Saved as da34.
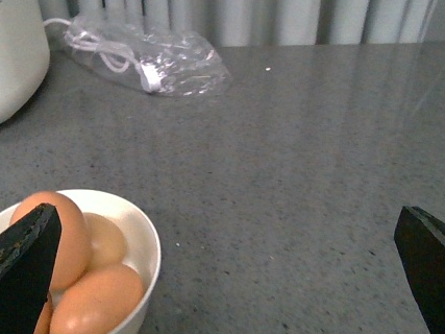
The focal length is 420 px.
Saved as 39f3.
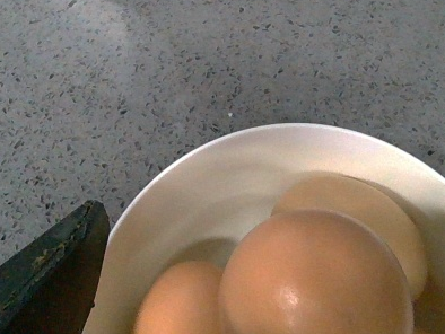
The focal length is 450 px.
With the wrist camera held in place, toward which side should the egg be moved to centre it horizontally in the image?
left

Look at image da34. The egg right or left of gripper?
left

